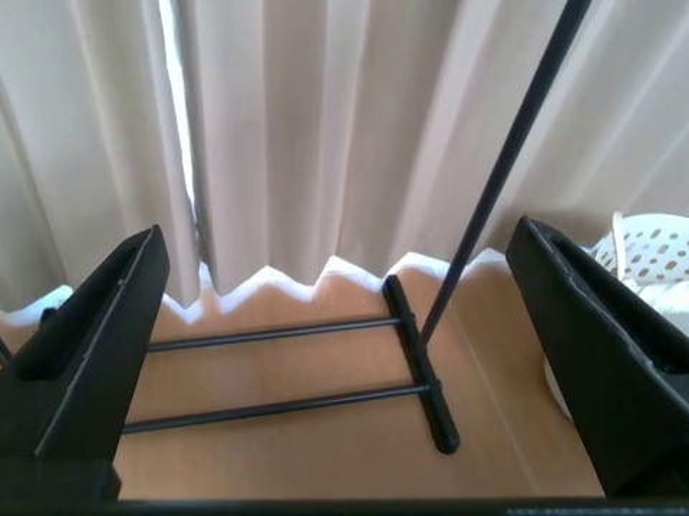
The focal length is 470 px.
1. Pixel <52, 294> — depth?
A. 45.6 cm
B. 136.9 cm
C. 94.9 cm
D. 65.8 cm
C
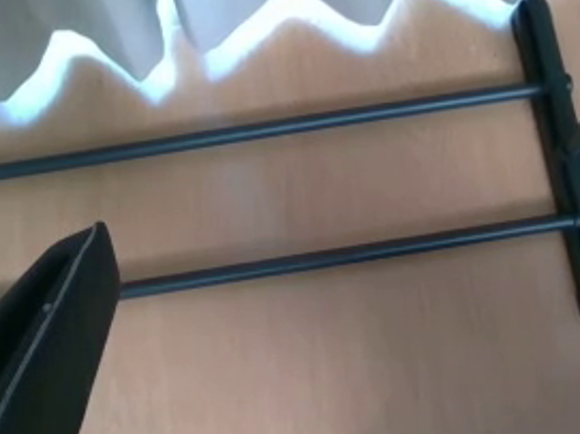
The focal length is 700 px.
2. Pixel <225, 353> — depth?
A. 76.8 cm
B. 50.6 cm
A
